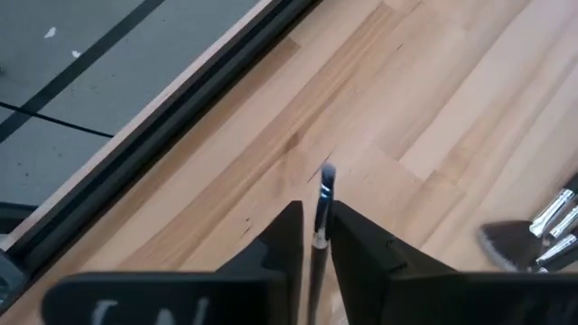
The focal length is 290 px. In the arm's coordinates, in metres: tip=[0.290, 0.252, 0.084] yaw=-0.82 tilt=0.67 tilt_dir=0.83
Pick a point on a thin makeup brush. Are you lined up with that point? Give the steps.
Thin makeup brush: pixel (316, 273)
Spot straight below the gripper: (316, 236)
Error right in the picture ~ -0.001 m
Error up in the picture ~ -0.024 m
Picture right, in the arm's axes = (cos(yaw), sin(yaw)) = (cos(-0.82), sin(-0.82)) = (0.682, -0.731)
Picture up, in the arm's axes = (-sin(yaw), cos(yaw)) = (0.731, 0.682)
Move = error right * picture right + error up * picture up = -0.001 * (0.682, -0.731) + (-0.024) * (0.731, 0.682) = (-0.018, -0.016) m
Goal = tip + move = (0.290, 0.252) + (-0.018, -0.016) = (0.272, 0.236) m
Length of the move = sqrt((-0.018)**2 + (-0.016)**2) = 0.024 m
Lined up (within 0.02 m)? 0.024 >= 0.02, so no
